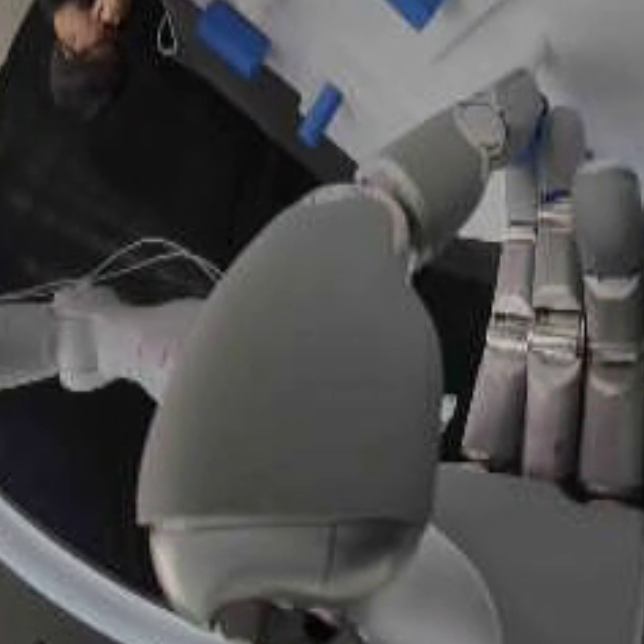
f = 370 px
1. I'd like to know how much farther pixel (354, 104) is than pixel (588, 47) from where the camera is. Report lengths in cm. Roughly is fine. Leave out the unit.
18
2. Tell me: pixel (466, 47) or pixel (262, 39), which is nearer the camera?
pixel (466, 47)
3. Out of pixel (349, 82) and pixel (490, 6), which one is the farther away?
pixel (349, 82)
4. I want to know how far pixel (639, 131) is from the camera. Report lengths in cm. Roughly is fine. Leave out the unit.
10
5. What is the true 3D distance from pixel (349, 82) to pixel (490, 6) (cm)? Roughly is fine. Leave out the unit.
16
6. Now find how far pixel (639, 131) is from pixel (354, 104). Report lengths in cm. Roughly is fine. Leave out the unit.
21
